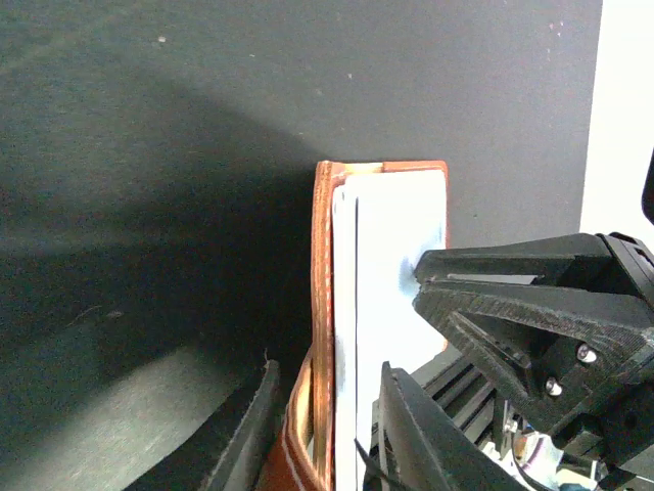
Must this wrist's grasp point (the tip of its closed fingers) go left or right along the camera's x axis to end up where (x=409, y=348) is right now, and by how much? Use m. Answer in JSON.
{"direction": "right", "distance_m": 0.039}

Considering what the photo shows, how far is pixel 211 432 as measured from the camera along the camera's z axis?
0.202 feet

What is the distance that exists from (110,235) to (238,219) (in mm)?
36

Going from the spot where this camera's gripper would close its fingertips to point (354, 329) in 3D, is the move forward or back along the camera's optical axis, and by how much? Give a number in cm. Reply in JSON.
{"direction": "forward", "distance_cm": 5.6}

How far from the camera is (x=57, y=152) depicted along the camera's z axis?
0.269 feet

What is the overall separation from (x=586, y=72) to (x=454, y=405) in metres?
0.438

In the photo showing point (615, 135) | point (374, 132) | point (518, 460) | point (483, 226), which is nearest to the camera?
point (374, 132)

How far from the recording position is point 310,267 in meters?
0.143

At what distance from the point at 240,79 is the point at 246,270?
5.5cm

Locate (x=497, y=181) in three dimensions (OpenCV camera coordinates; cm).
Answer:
(11.9, -4.7, 28.1)

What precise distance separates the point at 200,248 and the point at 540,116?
0.342m

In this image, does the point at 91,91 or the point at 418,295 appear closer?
the point at 91,91

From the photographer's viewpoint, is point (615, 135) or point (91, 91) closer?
point (91, 91)

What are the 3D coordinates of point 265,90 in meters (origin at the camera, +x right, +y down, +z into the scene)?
(-0.019, -0.047, 0.120)

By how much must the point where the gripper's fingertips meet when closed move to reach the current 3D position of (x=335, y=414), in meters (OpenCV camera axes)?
(0.002, 0.022, 0.038)

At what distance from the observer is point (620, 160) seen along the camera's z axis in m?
0.576

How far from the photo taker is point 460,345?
6.66 inches

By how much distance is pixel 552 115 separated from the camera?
0.378 meters

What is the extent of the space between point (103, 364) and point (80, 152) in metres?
0.049

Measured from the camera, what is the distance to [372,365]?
167 mm

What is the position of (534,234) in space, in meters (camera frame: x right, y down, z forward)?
(0.196, -0.013, 0.377)

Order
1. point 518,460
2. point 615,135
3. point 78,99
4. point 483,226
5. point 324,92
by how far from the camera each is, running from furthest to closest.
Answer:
point 615,135, point 518,460, point 483,226, point 324,92, point 78,99

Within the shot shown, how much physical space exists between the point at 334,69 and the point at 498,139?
0.174m

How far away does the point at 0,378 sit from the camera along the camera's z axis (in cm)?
7.9

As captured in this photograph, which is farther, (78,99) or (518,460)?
(518,460)

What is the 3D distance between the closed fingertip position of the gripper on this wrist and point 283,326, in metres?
0.045

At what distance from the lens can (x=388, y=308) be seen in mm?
174
